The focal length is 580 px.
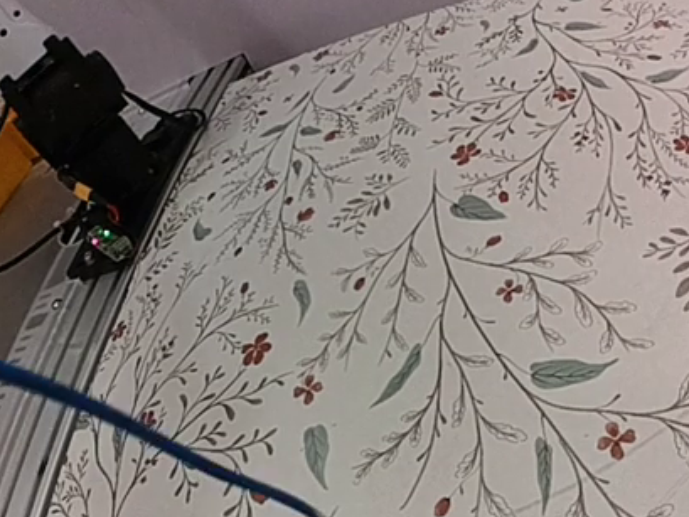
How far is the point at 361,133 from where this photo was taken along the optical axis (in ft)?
1.292

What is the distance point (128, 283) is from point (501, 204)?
26.9cm

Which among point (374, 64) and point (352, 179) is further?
point (374, 64)

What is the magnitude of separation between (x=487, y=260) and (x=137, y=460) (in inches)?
8.23

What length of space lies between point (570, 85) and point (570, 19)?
0.318 feet

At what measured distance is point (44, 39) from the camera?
378 mm

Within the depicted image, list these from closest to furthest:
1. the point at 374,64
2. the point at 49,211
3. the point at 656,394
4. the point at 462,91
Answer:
the point at 656,394 < the point at 462,91 < the point at 374,64 < the point at 49,211

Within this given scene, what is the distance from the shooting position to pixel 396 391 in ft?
0.790

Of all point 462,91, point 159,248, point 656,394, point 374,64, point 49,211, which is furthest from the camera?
point 49,211

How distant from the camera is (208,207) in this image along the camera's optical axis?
1.376 feet

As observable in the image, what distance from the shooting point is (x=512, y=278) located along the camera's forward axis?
25.4 centimetres

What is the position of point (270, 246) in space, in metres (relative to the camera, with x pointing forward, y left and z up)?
(0.352, 0.045, 0.007)

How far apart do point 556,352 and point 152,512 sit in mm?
204

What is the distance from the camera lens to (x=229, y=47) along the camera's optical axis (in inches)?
24.72

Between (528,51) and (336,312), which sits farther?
(528,51)

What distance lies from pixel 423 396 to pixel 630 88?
0.739 feet

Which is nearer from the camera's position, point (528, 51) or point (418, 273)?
point (418, 273)

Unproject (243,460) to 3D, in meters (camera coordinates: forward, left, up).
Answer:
(0.252, 0.048, -0.093)

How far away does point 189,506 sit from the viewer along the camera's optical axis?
247mm

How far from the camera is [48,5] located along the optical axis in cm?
61.4

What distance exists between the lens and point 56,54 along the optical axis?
1.245 ft

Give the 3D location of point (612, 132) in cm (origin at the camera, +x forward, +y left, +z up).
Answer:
(28.8, -14.6, 7.2)

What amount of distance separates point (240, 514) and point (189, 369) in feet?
0.330
